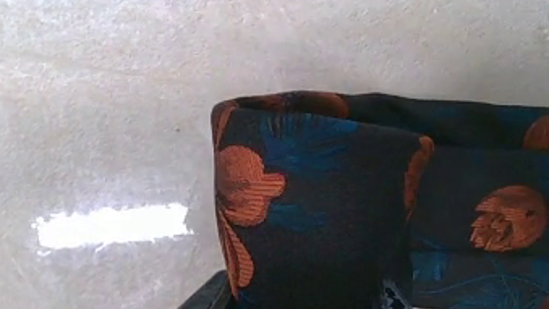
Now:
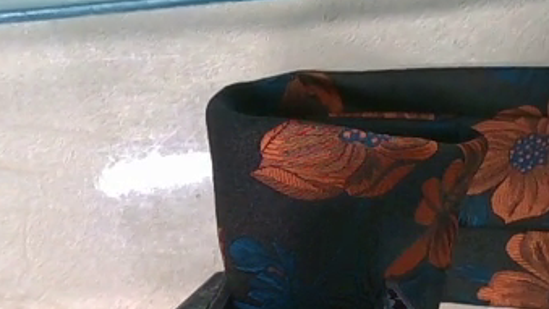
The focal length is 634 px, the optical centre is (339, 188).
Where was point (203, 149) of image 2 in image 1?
[186, 83]
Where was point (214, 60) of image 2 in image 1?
out of view
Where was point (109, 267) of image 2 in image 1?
[78, 205]
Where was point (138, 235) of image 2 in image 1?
[112, 170]
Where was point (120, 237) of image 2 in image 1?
[93, 171]
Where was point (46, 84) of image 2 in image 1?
[31, 7]
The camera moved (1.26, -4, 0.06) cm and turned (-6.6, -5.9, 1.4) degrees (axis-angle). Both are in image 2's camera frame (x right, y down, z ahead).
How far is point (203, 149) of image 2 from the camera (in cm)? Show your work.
Match in image 1: (186, 83)
Lens distortion: small
Without the rotation = (186, 83) rotated by (6.6, 5.9, -1.4) degrees = (247, 12)
Parallax in y = 12 - 149 = -137 px
Pixels from centre = 12 - 188 = -176 px
Depth = (focal length · move down - pixels from centre · move ahead) / parallax = (634 · (-4) - (-176) · 0.06) / (-137) = (-2536 - (-10.56)) / (-137) = -2525.44 / (-137) = 18.4 cm
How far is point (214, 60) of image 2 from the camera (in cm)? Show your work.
Match in image 1: out of view, so can't triangulate
Depth by eye ≈ 17.4 cm
